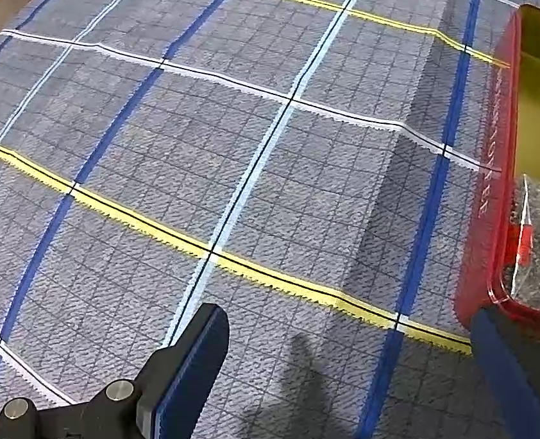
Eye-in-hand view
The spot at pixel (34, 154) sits 0.242m from the camera.
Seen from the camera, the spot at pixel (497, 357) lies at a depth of 0.085m.
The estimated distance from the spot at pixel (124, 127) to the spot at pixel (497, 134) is 0.230m.
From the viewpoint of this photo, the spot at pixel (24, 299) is 0.201m away.
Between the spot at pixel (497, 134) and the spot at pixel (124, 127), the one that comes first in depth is the spot at pixel (497, 134).
